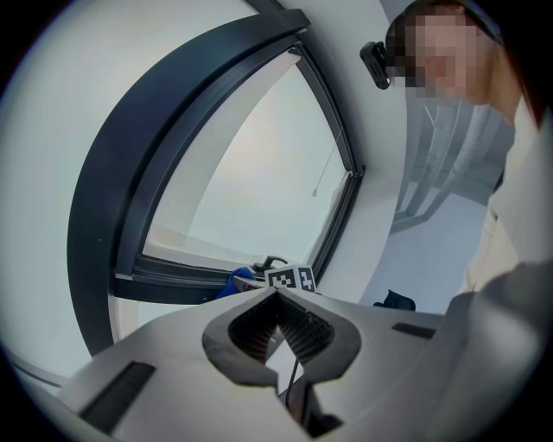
In the real scene, pixel (385, 159) and pixel (194, 259) are separated by 1063 mm, point to point.
Pixel (385, 159) sits 622 mm from the camera.
Along the viewing axis, pixel (387, 276) lies beyond pixel (186, 218) by 784 mm.
The distance between the lens and pixel (235, 123) is 272 mm.
Pixel (194, 259) has a depth from the camera of 286 mm.
